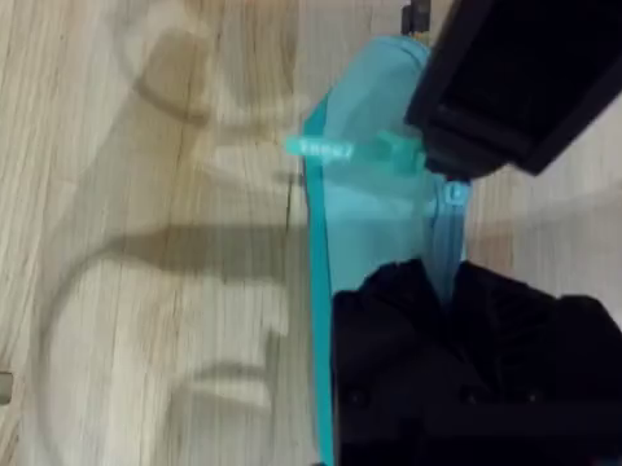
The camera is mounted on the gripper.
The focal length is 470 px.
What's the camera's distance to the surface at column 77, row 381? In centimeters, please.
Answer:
26.0 cm
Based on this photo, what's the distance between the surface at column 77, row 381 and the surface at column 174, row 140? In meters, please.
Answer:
0.145 m
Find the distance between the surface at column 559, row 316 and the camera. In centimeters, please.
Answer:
14.7 cm
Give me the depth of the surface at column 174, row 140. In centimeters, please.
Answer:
28.0 cm
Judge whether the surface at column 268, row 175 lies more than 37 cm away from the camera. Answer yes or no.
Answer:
no
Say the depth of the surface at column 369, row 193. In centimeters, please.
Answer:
21.2 cm
